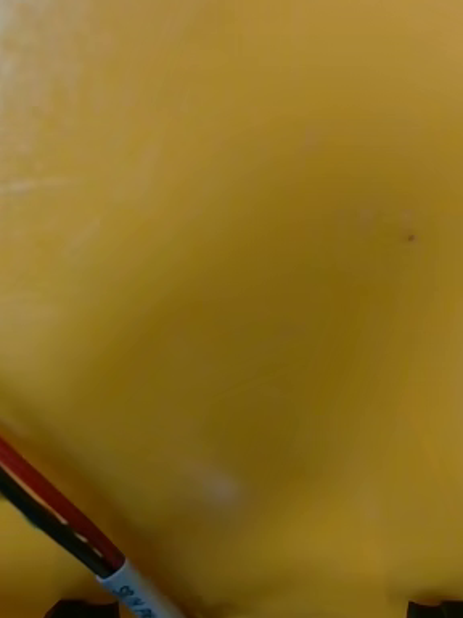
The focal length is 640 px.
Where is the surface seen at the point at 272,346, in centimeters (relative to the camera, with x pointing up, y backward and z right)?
(-0.3, -5.9, 0.4)

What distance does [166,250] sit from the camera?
0.170 ft

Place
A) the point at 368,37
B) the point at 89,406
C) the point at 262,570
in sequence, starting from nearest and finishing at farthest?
the point at 368,37, the point at 89,406, the point at 262,570

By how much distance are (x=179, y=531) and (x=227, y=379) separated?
3.1cm

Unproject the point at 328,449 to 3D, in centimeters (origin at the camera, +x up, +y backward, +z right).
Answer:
(-1.5, -6.9, 1.1)

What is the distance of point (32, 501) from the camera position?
0.239 ft

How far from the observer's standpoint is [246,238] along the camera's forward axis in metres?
0.05

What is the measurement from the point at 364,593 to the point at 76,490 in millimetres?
46

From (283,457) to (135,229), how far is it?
0.108 feet

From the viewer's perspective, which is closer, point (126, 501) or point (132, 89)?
point (132, 89)

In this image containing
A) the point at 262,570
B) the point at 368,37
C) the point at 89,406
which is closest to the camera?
the point at 368,37

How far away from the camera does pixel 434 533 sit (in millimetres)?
80

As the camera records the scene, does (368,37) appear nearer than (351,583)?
Yes

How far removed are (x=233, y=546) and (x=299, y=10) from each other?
6.8 cm

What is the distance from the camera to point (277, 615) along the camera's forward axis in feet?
0.33

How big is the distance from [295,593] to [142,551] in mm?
24

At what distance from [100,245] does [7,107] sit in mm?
13

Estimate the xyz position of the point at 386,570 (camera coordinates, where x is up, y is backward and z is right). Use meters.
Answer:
(-0.037, -0.087, 0.022)

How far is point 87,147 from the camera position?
0.151ft

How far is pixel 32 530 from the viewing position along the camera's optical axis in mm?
84

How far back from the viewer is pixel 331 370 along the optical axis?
0.06m

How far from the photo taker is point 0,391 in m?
0.07
